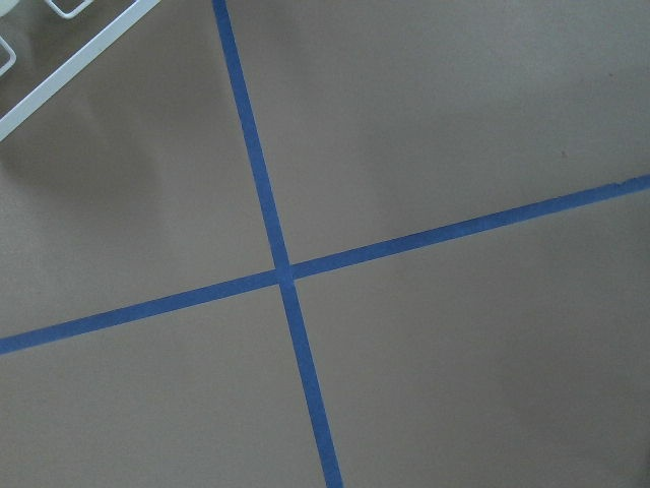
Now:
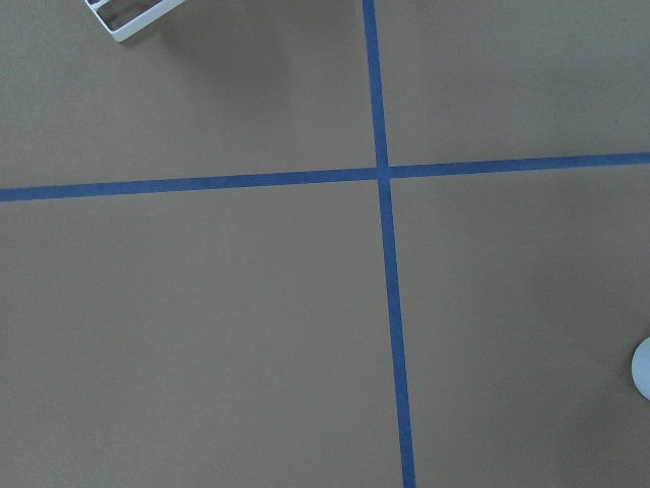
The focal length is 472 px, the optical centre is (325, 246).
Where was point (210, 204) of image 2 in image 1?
[78, 354]
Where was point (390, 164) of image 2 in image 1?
[291, 262]
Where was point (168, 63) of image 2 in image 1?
[13, 195]
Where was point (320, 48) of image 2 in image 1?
[187, 142]
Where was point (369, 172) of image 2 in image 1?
[266, 277]
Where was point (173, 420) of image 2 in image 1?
out of view
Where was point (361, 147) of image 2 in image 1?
[252, 249]
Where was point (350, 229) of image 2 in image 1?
[254, 352]
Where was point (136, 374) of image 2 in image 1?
out of view
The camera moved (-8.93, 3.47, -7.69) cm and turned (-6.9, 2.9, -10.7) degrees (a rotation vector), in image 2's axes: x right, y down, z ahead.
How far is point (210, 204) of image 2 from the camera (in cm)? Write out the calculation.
Same point in image 1: (78, 354)
Lens distortion: small
With the camera's turn undone = (78, 354) rotated by (6.9, -2.9, 10.7) degrees = (40, 248)
Shift in x = 40 - 210 = -170 px
Pixels from centre = 40 - 325 = -285 px
Depth = (focal length * move right - pixels from centre * move ahead) / shift = (472 * (-8.93) - (-285) * (-7.69)) / (-170) = (-4214.96 - 2191.65) / (-170) = -6406.61 / (-170) = 37.7 cm
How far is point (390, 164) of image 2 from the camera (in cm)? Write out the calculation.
Same point in image 1: (291, 262)
Lens distortion: small
With the camera's turn undone = (291, 262) rotated by (6.9, -2.9, 10.7) degrees = (270, 196)
Shift in x = 270 - 390 = -120 px
Pixels from centre = 270 - 325 = -55 px
Depth = (focal length * move right - pixels from centre * move ahead) / shift = (472 * (-8.93) - (-55) * (-7.69)) / (-120) = (-4214.96 - 422.95) / (-120) = -4637.91 / (-120) = 38.6 cm
